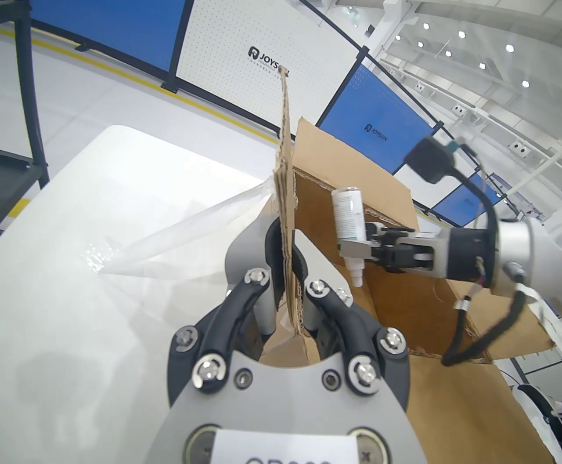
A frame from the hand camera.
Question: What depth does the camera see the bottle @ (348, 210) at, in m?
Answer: 0.254 m

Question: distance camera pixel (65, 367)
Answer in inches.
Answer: 6.9 in

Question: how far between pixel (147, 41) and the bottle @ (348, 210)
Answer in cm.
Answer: 242.5 cm

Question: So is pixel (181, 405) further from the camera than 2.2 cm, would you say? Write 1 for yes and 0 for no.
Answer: 1

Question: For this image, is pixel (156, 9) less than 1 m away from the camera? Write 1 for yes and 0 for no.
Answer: 0

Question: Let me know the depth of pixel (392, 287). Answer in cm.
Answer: 40.3 cm

